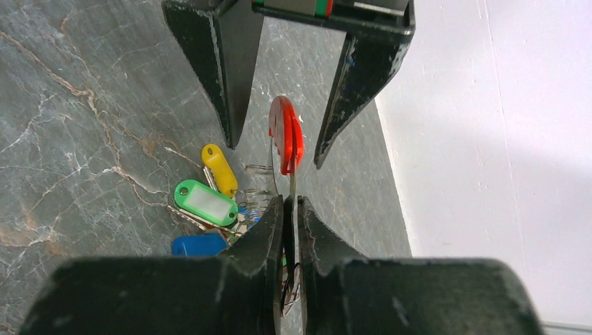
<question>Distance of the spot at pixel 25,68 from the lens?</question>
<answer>approximately 0.156 m</answer>
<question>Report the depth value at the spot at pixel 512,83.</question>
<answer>approximately 0.578 m</answer>
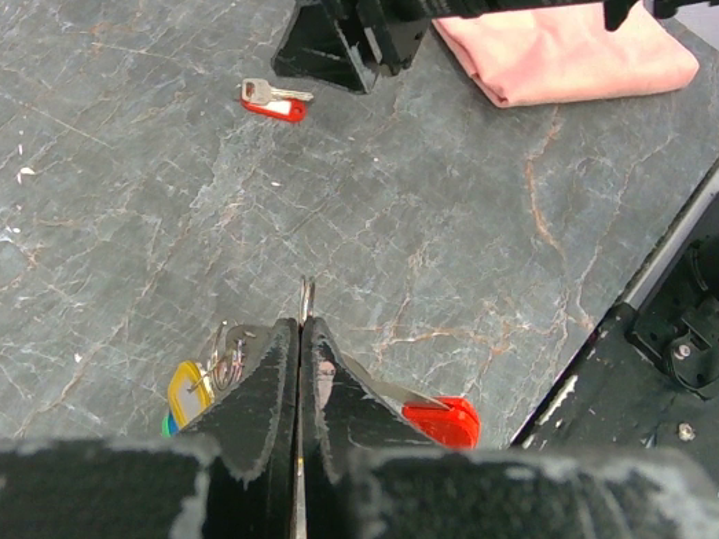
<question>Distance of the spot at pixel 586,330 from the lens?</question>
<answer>approximately 0.424 m</answer>
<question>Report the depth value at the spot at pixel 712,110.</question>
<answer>approximately 0.571 m</answer>
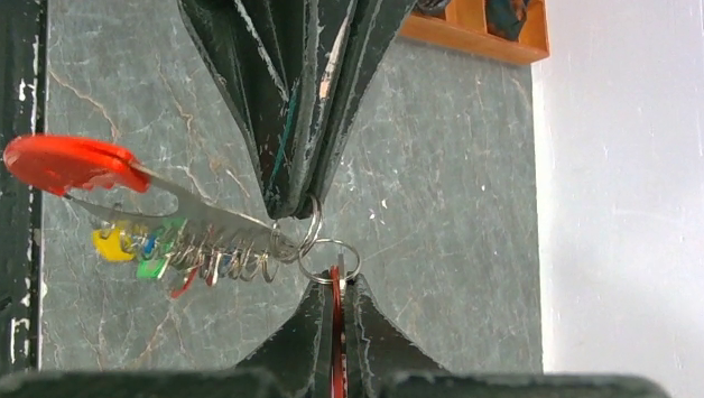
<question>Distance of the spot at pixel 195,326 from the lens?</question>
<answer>approximately 0.417 m</answer>
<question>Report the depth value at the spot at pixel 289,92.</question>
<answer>approximately 0.143 m</answer>
